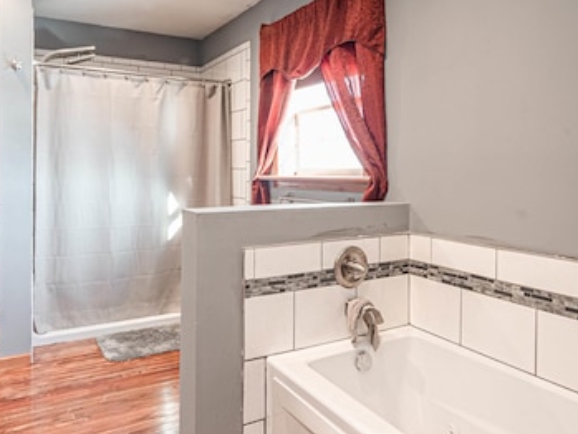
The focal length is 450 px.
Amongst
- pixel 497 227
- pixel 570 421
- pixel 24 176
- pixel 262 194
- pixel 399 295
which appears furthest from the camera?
pixel 262 194

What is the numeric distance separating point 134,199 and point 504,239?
2423 mm

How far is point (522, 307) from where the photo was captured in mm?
1588

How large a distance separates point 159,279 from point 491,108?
248 cm

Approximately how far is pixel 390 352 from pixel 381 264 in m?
0.35

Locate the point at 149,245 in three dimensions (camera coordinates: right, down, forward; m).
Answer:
(-1.02, 0.21, 3.24)

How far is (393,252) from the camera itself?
6.47 feet

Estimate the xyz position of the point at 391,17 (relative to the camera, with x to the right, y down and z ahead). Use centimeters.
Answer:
(47, -92, 205)

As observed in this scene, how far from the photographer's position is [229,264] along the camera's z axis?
1.56 m

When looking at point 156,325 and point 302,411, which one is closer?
point 302,411

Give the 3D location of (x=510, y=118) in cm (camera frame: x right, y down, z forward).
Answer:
(78, -35, 162)

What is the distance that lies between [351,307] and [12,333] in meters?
2.14

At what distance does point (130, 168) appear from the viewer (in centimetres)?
314

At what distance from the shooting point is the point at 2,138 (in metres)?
2.54

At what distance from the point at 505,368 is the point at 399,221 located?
2.28 feet

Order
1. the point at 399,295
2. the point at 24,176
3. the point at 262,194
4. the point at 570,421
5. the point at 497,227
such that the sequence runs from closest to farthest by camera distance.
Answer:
the point at 570,421 < the point at 497,227 < the point at 399,295 < the point at 24,176 < the point at 262,194

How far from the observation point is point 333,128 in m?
2.69

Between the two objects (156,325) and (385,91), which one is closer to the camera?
(385,91)

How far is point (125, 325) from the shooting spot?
124 inches

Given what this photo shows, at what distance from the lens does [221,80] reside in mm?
3554

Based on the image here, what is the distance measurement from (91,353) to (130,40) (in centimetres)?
258

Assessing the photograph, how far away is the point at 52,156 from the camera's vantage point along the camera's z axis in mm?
2890

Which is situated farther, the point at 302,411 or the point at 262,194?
the point at 262,194
